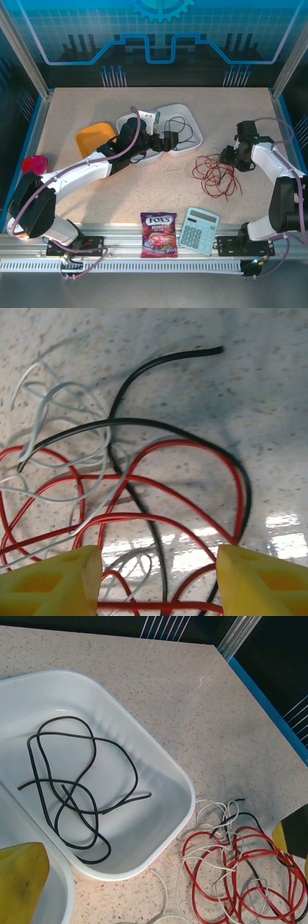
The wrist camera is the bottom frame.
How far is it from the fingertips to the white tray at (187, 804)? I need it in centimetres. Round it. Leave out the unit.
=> 21
